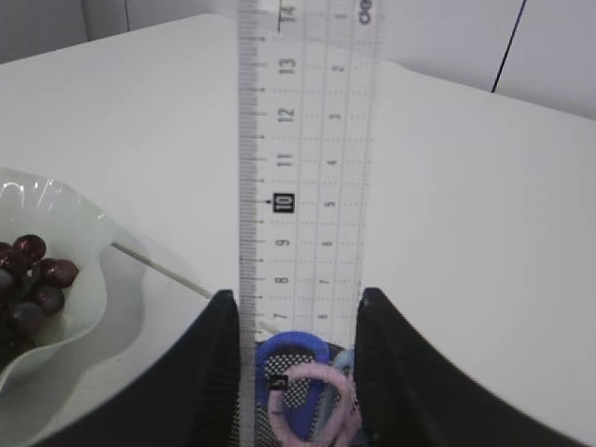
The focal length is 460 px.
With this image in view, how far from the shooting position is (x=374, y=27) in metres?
0.094

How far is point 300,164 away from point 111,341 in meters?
0.242

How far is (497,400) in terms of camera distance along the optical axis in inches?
2.87

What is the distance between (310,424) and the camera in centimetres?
12.3

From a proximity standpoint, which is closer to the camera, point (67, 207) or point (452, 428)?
point (452, 428)

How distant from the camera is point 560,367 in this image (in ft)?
1.006

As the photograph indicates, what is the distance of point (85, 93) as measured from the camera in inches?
22.80

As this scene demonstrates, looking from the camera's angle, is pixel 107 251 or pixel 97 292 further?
pixel 107 251

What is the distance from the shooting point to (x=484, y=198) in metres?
0.463

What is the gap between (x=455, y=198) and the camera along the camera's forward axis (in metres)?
0.459

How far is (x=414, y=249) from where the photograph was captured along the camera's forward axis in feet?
1.284

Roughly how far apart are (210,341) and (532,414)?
259mm

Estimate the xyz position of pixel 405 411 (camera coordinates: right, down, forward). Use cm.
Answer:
(1.7, 2.9, 7.4)

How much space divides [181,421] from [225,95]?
1.918 feet

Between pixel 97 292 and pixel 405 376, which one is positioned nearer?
pixel 405 376

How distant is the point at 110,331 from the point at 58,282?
44mm

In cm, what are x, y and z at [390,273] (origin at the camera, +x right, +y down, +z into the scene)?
(7.3, 3.9, 36.5)
